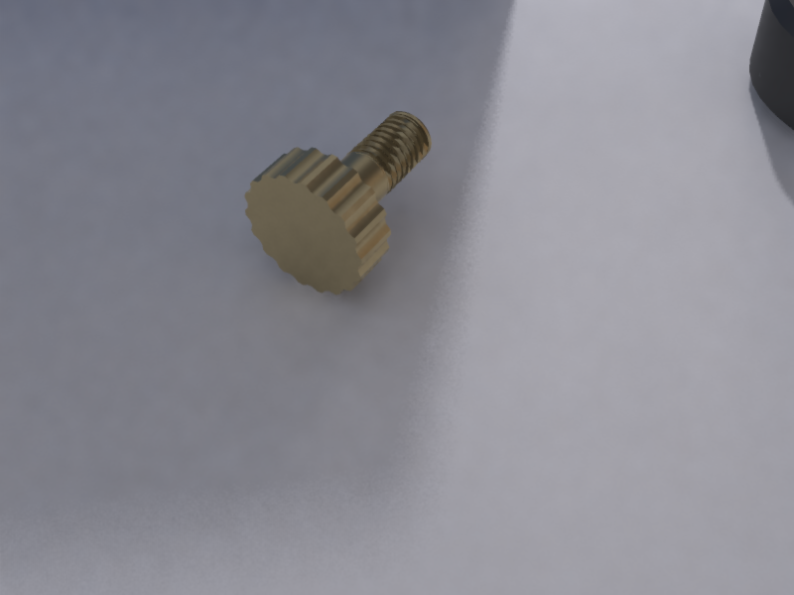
Q1. distance camera the bolt near (333, 204)
In centimetres, please.
A1. 26.3 centimeters

Q2. Work out how far the spot at (789, 103) is from the camera's viewpoint. In centimetres, please.
A2. 32.6 centimeters

Q3. how far is it the spot at (411, 118) to the bolt near (333, 204)
In centimetres, please.
A3. 5.0 centimeters

